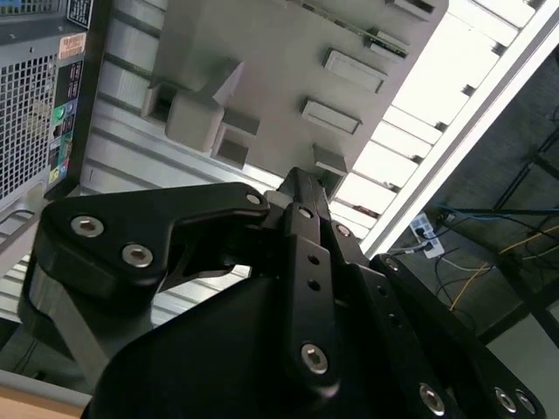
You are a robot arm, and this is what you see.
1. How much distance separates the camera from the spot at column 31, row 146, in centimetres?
28.8 centimetres
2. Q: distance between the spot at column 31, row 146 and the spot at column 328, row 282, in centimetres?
30.5 centimetres
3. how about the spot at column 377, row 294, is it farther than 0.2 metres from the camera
no
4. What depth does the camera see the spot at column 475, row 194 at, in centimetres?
130.2 centimetres
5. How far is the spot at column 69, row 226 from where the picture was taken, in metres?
0.072 metres
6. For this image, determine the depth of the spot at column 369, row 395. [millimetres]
71 millimetres
